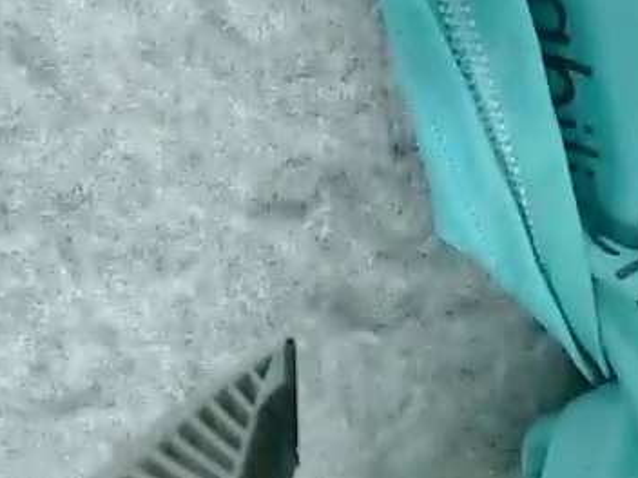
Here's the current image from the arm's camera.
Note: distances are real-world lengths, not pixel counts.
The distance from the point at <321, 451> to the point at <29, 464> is 0.074 m.
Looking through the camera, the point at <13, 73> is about 0.173 m away.
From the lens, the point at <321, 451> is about 0.210 m away.
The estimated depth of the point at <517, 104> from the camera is 0.153 m.
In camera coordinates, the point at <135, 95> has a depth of 0.173 m.
